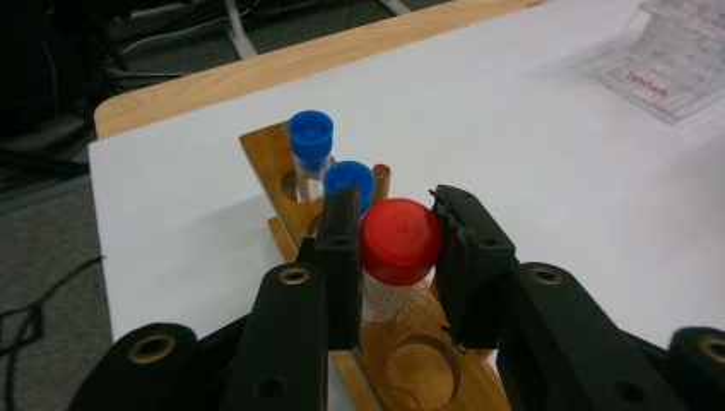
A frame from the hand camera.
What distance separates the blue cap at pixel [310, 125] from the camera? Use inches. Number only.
5.3

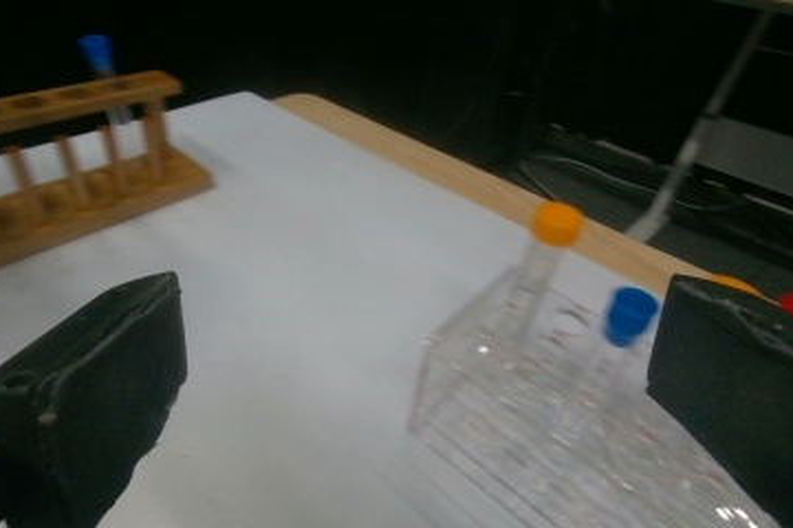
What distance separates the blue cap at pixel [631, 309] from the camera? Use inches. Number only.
6.7

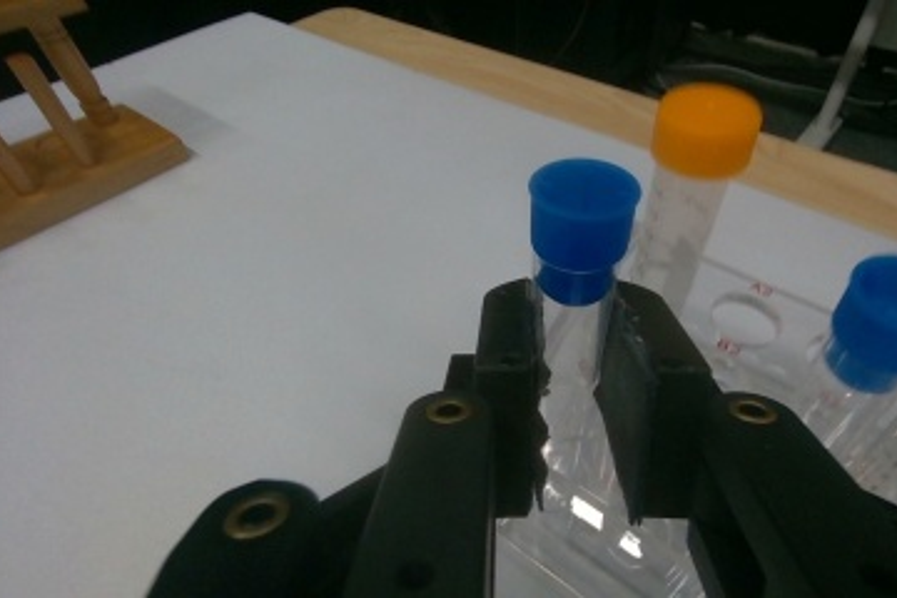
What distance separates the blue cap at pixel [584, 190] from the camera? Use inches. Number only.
2.6

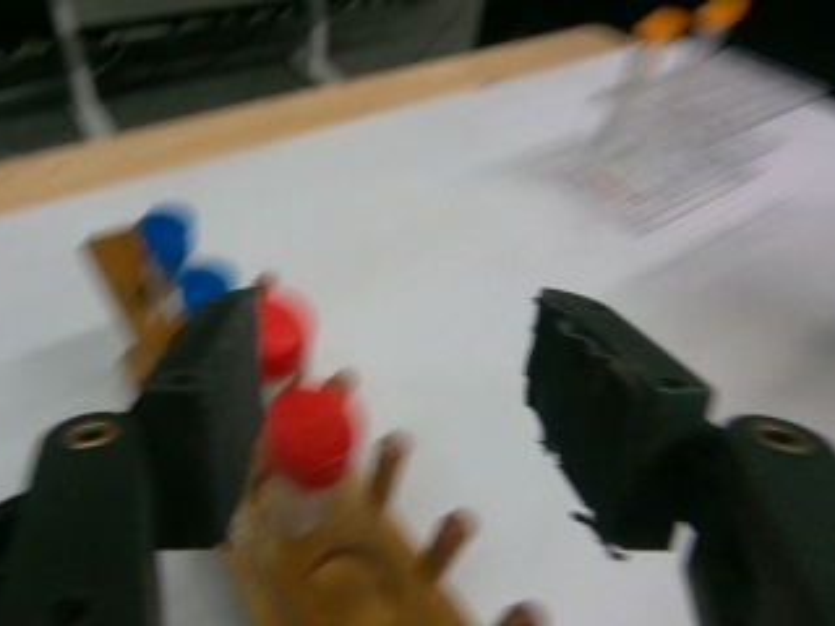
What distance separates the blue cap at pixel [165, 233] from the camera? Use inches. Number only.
6.9

